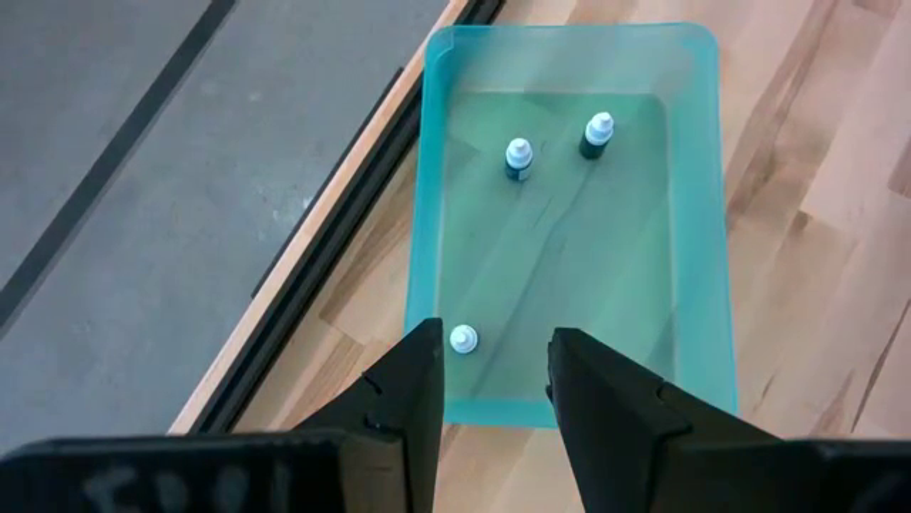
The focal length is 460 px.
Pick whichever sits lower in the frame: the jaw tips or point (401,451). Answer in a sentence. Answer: In the frame, point (401,451) appears lower than the jaw tips.
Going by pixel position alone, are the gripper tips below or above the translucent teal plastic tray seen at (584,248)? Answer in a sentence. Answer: The gripper tips appear below the translucent teal plastic tray seen at (584,248) in the image.
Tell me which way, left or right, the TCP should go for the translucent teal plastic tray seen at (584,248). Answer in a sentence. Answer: The translucent teal plastic tray seen at (584,248) lies to the gripper's right.
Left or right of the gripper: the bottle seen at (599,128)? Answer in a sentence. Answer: In the photo, the bottle seen at (599,128) is found to the right of the gripper.
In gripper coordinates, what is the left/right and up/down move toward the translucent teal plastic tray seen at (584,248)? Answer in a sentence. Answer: The sideways and vertical offset from the gripper's axis to the translucent teal plastic tray seen at (584,248) is 80 millimeters to the right and 51 millimeters down.
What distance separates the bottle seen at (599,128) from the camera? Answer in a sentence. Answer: Relative to the camera, the bottle seen at (599,128) sits at a depth of 313 millimeters.
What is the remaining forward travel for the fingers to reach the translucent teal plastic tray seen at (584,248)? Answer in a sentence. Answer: Along the tool axis, the translucent teal plastic tray seen at (584,248) sits beyond the tool tip by 224 millimeters.
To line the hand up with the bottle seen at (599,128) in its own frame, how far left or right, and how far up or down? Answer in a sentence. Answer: In the end effector's frame, pointing the fingers straight at the bottle seen at (599,128) calls for a shift of 84 millimeters to the right and 33 millimeters up.
